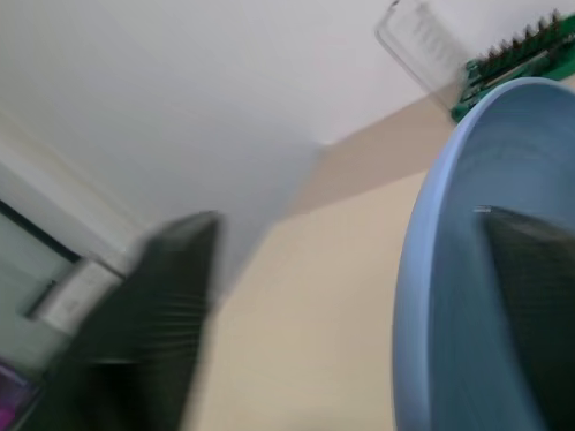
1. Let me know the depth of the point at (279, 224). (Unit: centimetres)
~80.8 centimetres
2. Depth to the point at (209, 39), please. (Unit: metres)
~0.814 metres
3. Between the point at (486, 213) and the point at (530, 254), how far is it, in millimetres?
~14 millimetres
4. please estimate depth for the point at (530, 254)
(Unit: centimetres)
~8.0 centimetres
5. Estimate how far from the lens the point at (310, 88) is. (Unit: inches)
~31.4 inches
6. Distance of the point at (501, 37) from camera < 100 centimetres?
yes
